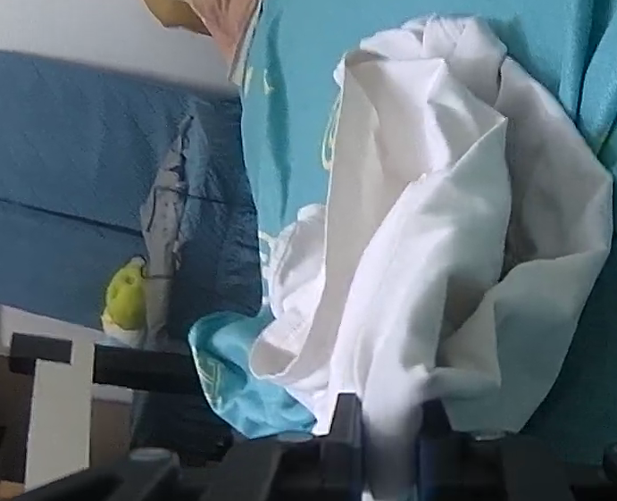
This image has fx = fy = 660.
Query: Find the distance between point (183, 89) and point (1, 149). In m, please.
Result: 0.46m
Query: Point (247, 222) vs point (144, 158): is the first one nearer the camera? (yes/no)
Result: yes
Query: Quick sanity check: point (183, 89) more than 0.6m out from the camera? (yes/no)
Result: yes
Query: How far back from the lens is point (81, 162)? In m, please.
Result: 1.49m
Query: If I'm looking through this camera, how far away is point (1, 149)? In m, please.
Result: 1.44m
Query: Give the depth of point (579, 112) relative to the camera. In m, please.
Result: 0.27m
